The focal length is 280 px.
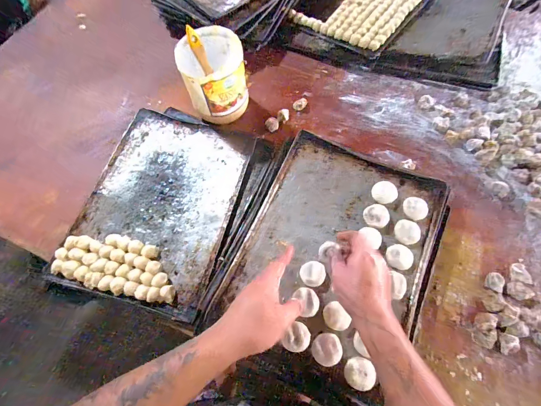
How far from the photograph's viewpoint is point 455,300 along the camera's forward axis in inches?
21.19

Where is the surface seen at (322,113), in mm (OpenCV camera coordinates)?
(139, -238, 743)

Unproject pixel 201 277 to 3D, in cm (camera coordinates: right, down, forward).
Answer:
(-14.1, 15.1, 57.0)

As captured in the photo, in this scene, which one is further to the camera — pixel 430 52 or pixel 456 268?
pixel 430 52

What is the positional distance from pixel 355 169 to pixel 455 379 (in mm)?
413

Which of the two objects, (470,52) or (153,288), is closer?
(153,288)

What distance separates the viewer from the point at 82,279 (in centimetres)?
56.2

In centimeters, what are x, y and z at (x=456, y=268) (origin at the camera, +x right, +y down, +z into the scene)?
(37.4, 13.2, 56.5)

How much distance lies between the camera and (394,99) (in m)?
0.754

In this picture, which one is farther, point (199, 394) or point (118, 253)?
point (118, 253)

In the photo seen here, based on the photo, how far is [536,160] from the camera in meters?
0.626

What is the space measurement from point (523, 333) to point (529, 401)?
0.108 m

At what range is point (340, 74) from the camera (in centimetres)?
79.2

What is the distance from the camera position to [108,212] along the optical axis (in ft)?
2.067

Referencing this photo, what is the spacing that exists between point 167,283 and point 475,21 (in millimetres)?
1017

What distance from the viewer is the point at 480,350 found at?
1.622 feet

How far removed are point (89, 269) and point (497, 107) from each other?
1030mm

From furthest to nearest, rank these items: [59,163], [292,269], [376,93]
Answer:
[376,93] > [59,163] > [292,269]

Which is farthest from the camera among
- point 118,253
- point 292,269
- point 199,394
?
point 118,253

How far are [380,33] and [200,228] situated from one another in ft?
2.418

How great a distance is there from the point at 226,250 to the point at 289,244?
14.7cm

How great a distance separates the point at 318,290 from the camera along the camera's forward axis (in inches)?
19.83

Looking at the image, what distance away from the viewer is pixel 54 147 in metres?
0.669
